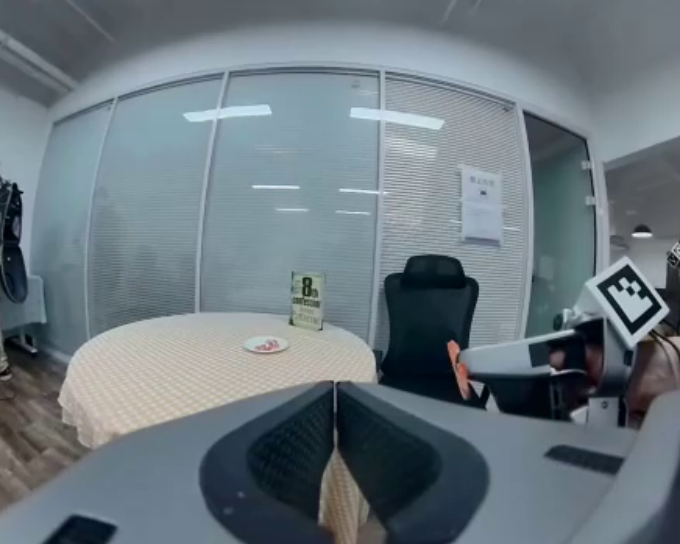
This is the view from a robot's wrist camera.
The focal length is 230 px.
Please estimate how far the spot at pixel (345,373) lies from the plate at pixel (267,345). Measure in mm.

305

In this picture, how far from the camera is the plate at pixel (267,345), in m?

0.77

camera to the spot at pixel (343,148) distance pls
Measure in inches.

53

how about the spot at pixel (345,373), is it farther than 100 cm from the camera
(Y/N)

N

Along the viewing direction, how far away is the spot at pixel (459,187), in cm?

139

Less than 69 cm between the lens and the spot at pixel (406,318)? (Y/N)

N

